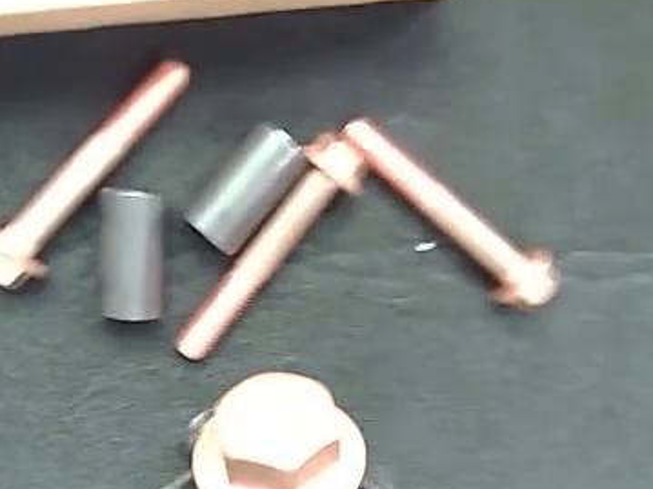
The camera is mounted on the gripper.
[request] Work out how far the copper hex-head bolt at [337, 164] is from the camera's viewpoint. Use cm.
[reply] 21.2 centimetres
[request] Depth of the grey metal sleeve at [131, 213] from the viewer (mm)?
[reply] 209 millimetres
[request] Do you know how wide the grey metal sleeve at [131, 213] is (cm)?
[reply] 1.6 centimetres
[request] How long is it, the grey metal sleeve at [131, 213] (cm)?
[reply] 3.3 centimetres
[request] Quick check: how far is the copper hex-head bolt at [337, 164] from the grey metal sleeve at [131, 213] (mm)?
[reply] 54 millimetres
